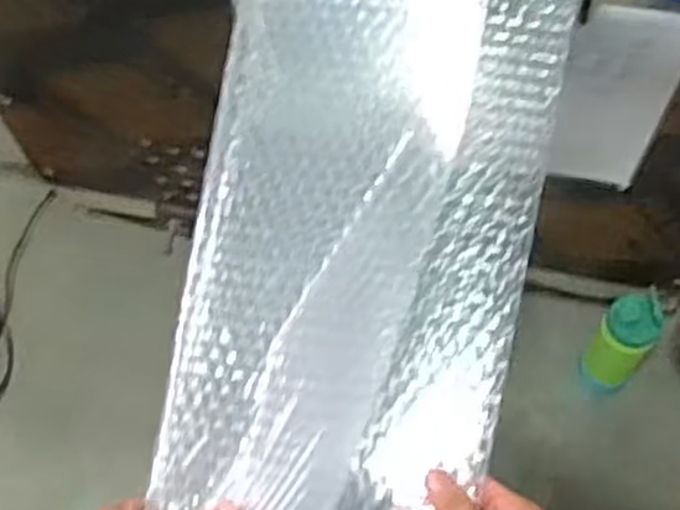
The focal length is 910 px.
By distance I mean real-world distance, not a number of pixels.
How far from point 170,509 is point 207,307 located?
13.6 cm

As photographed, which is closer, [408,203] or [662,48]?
[408,203]

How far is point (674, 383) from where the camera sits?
1.281 metres

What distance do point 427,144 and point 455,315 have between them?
0.360 feet

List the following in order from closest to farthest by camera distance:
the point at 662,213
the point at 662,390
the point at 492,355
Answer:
the point at 492,355, the point at 662,213, the point at 662,390

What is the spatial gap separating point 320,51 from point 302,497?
0.293 metres

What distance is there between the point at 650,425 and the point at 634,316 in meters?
0.245

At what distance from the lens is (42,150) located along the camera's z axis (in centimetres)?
125.0

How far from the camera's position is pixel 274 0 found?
0.622m

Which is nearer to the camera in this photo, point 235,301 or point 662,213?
point 235,301

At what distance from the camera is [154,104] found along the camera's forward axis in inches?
44.80

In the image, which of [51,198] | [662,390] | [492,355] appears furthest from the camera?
[51,198]

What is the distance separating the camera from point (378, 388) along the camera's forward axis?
0.577 meters

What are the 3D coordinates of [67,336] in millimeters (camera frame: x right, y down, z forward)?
(-419, 125, 1392)

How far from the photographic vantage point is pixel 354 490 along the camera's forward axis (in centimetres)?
57.2

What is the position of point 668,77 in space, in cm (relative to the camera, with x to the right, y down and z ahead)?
(30.0, -16.3, 83.4)

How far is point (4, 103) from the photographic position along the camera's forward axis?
1.157 metres

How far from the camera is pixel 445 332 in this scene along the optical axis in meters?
0.578

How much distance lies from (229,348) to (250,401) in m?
0.040

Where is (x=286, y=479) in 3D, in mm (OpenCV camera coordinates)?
(-34, 142, 574)

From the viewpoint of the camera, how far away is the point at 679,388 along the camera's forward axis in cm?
127.8

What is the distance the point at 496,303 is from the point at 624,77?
36.6 cm
